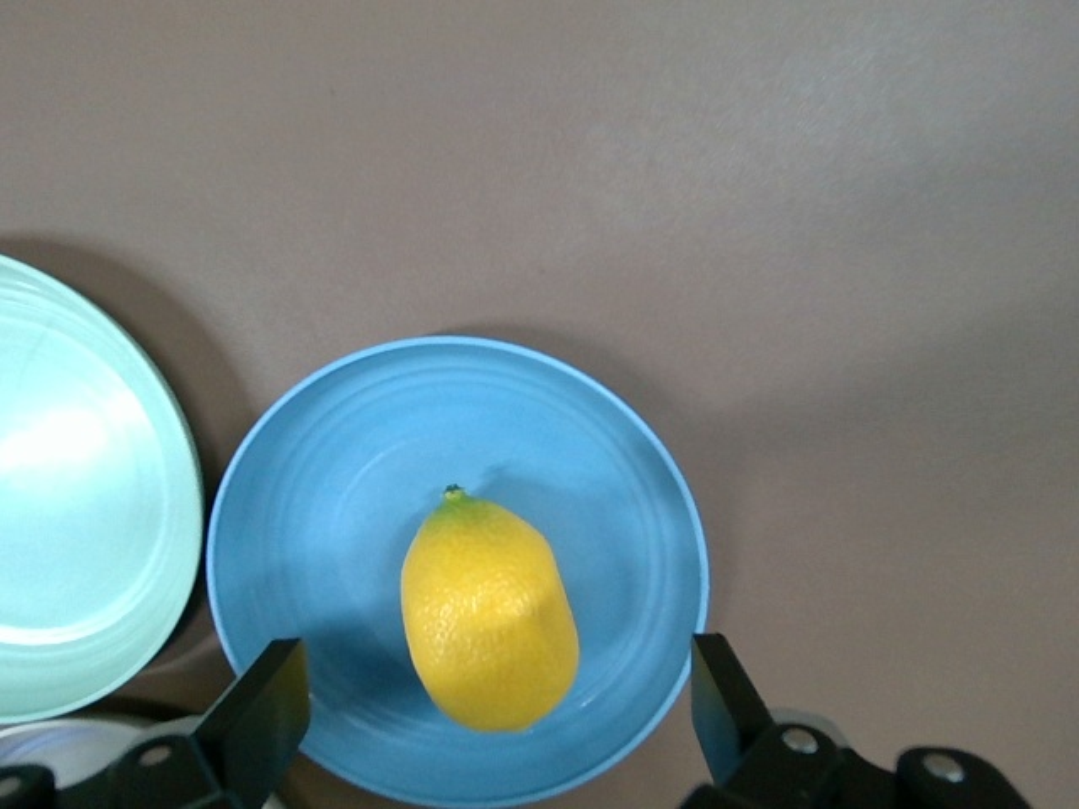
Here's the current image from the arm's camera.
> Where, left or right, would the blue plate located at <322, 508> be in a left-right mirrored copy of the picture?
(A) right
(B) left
A
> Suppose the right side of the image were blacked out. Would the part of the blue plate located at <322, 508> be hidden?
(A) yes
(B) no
B
